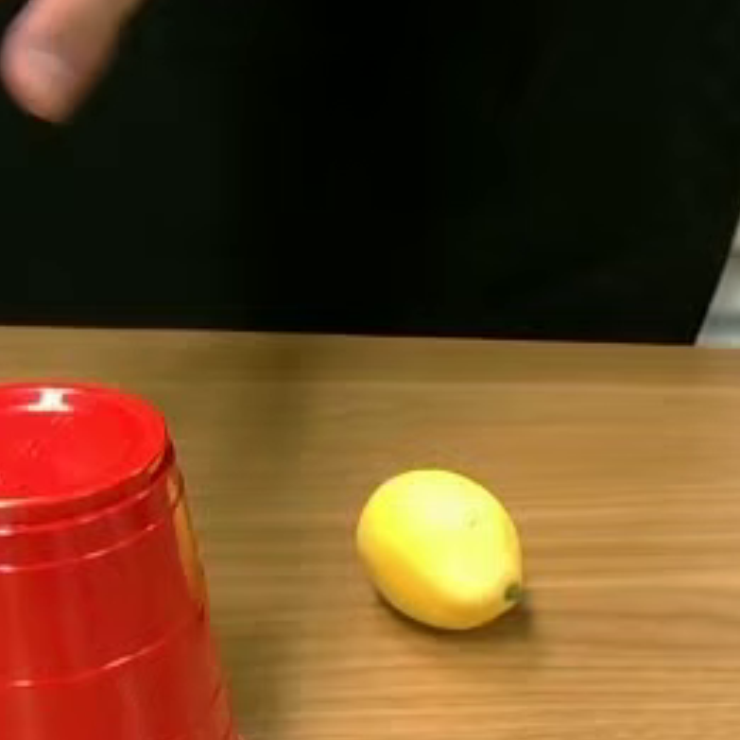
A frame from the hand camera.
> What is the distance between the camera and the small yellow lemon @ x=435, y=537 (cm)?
36.2
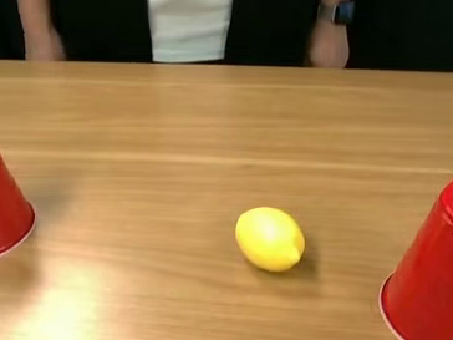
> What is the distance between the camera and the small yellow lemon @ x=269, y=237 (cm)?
39.5
